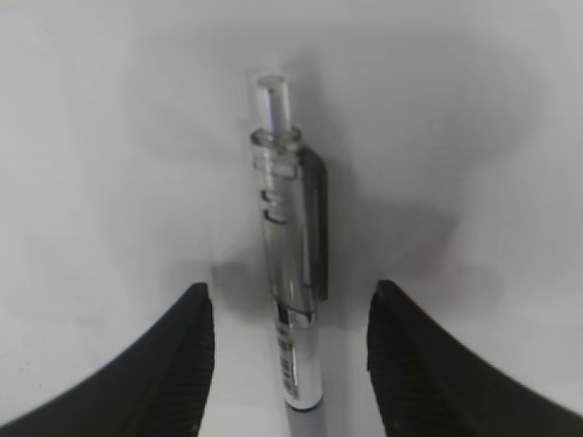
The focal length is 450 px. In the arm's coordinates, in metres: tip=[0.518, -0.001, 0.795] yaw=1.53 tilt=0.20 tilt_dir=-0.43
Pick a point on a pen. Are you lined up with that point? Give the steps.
Pen: pixel (293, 300)
Going straight down, the gripper lands at: (289, 295)
Gap right in the image: about 0.002 m
Gap up in the image: about 0.006 m
Image right, in the arm's axes = (cos(yaw), sin(yaw)) = (cos(1.53), sin(1.53)) = (0.041, 0.999)
Image up, in the arm's axes = (-sin(yaw), cos(yaw)) = (-0.999, 0.041)
Move = gap right * image right + gap up * image up = 0.002 * (0.041, 0.999) + 0.006 * (-0.999, 0.041) = (-0.006, 0.002) m
Target = tip + move = (0.518, -0.001) + (-0.006, 0.002) = (0.512, 0.001) m
Distance to move = sqrt((-0.006)^2 + 0.002^2) = 0.006 m
Lined up (within 0.02 m)? 0.006 < 0.02, so yes
